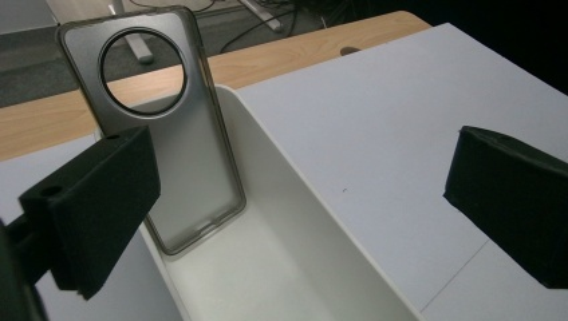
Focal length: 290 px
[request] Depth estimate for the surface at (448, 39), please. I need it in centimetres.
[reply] Around 54.0cm.
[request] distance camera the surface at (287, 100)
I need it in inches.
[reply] Around 14.3in.
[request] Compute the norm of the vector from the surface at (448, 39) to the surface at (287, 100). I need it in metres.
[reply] Around 0.382m.
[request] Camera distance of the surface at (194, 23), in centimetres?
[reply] Around 19.2cm.
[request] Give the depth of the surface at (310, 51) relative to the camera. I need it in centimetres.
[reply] Around 47.9cm.
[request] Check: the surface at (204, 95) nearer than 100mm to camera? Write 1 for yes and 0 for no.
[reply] 0
